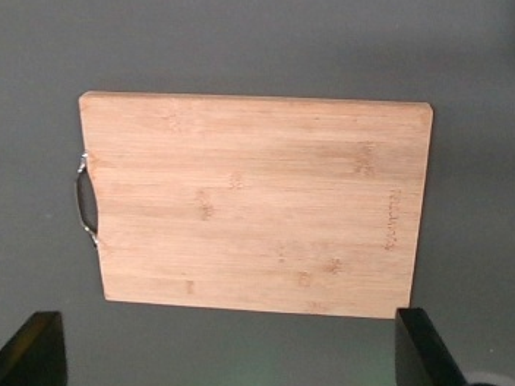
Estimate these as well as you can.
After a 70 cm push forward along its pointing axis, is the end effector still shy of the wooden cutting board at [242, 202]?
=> No.
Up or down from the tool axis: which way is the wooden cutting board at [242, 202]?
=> Down.
